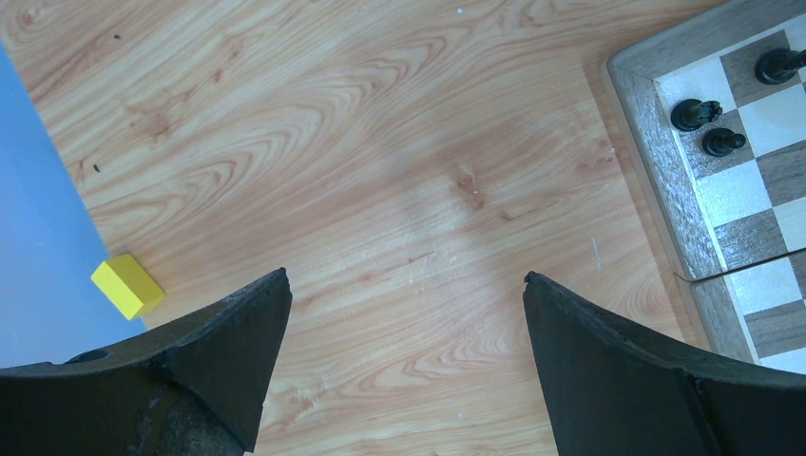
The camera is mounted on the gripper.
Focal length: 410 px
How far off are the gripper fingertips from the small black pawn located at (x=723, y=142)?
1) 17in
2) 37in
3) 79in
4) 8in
4
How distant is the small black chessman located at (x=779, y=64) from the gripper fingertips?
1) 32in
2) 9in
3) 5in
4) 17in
2
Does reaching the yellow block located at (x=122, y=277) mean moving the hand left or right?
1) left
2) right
1
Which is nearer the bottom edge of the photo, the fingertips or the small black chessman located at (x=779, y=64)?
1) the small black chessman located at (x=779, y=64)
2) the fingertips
2
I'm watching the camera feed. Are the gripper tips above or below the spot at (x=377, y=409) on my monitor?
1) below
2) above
2
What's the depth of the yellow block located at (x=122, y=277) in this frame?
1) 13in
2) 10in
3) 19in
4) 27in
1
